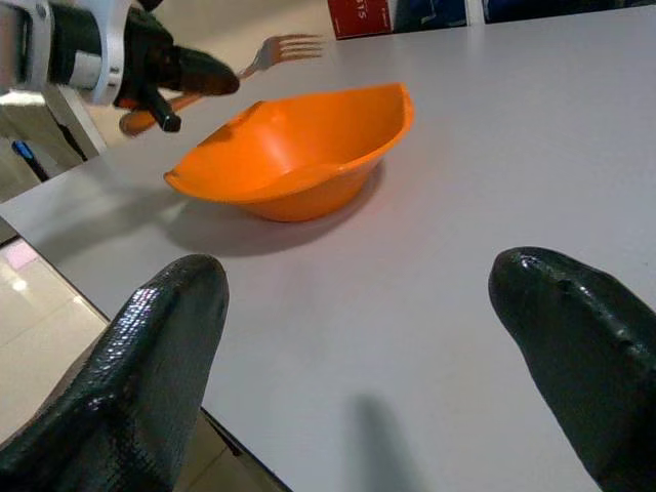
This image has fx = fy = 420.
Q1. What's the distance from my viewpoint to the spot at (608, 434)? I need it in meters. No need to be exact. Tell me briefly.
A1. The spot at (608, 434) has a depth from the camera of 0.07 m.

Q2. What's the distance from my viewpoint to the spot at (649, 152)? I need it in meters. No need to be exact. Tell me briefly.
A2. The spot at (649, 152) has a depth from the camera of 0.27 m.

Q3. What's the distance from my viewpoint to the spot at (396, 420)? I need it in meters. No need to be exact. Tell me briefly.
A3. The spot at (396, 420) has a depth from the camera of 0.17 m.

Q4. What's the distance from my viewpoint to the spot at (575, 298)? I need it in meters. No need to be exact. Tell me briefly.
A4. The spot at (575, 298) has a depth from the camera of 0.07 m.

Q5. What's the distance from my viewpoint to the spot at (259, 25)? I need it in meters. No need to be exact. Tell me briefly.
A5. The spot at (259, 25) has a depth from the camera of 0.82 m.

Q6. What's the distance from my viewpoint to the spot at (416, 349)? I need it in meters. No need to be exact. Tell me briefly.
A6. The spot at (416, 349) has a depth from the camera of 0.19 m.

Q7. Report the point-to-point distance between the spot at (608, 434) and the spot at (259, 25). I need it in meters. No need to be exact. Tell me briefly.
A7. The spot at (608, 434) and the spot at (259, 25) are 0.90 m apart.

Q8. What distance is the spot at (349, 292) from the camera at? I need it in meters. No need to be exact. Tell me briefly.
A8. From the viewpoint of this photo, the spot at (349, 292) is 0.24 m away.

